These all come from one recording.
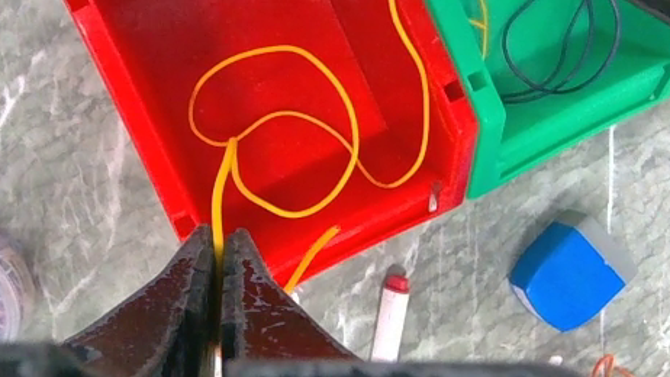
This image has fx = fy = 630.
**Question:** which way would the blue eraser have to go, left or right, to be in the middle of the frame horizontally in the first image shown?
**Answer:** Left

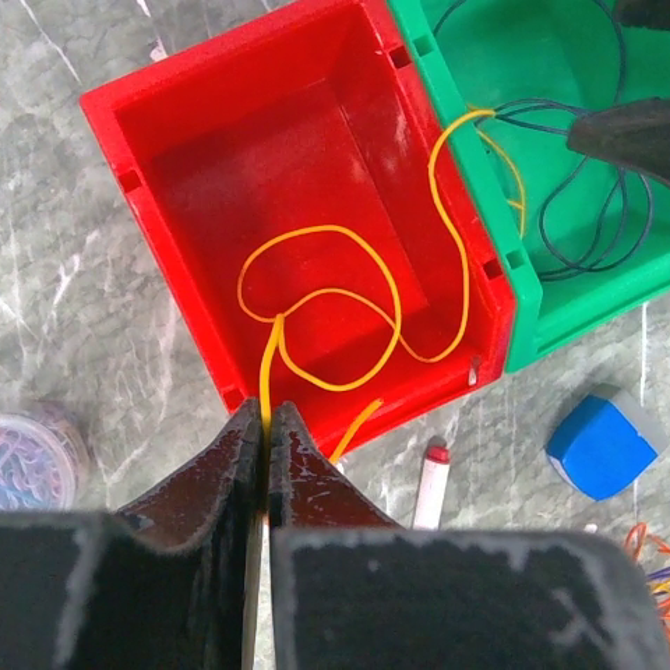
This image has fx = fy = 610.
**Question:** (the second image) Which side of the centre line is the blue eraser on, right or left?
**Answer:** Right

